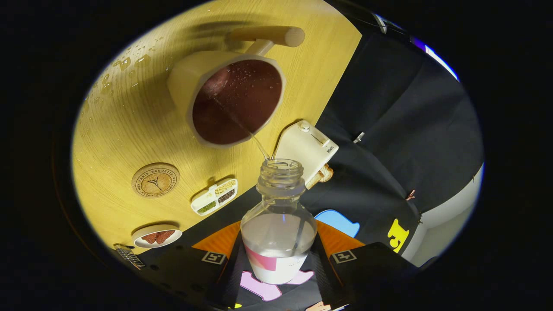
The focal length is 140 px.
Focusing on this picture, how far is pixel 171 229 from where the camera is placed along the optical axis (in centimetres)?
25.8

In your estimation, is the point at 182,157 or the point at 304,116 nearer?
the point at 182,157

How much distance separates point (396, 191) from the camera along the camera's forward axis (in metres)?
0.84

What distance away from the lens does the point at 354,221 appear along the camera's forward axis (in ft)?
2.17

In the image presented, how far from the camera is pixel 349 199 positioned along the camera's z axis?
0.74 m

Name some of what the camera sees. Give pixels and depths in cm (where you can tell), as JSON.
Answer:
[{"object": "round cork coaster", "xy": [155, 180]}, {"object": "bottle", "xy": [279, 224], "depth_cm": 9.1}, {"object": "cup", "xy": [229, 99]}, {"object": "small plate", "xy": [157, 236]}, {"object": "worktop", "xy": [121, 129]}]

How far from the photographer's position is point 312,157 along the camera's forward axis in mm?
368

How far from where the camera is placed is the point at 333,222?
64.0 centimetres

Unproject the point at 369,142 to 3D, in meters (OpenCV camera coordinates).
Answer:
(0.660, -0.159, 0.889)

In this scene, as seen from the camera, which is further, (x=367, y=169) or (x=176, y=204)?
(x=367, y=169)

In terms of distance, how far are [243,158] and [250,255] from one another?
311mm

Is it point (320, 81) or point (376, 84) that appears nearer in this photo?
point (320, 81)

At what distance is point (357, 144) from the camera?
0.98m

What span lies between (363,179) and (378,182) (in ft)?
0.53

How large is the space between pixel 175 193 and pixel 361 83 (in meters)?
1.11

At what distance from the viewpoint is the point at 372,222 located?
0.67 metres

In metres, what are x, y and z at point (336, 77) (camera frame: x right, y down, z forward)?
(0.211, -0.359, 0.407)

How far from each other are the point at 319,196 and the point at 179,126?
0.71 m
